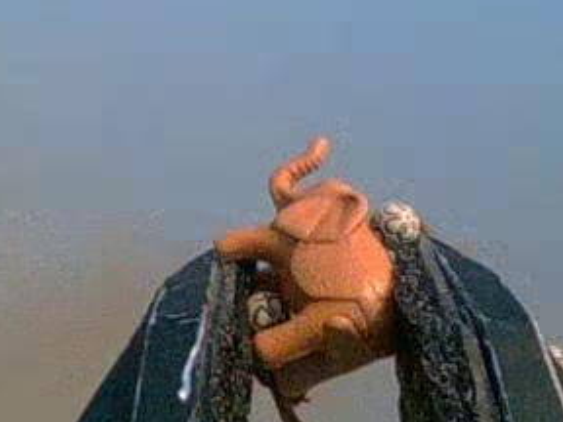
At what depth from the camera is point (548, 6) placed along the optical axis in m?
0.245

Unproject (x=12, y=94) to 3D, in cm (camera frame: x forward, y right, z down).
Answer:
(24.9, -8.6, -3.7)

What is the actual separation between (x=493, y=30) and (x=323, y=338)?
17.7 cm

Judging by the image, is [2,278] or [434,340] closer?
[434,340]

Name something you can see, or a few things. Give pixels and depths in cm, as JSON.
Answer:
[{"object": "keys", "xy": [319, 288], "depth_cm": 9.9}]

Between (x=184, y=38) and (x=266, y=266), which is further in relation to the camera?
(x=184, y=38)

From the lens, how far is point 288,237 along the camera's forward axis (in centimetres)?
10.3

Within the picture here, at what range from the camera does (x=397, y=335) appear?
0.322 feet

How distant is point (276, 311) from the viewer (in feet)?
0.341

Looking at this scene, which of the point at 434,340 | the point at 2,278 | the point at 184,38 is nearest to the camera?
the point at 434,340

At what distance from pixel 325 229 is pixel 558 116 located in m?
0.199

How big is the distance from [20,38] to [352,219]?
0.166 m

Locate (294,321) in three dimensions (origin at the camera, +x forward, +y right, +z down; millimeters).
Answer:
(100, 1, 14)

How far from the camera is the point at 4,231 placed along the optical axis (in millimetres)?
292

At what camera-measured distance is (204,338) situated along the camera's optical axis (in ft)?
0.283

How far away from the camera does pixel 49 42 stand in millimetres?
236

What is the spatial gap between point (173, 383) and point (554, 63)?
0.217 m

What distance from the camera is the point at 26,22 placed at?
231 millimetres
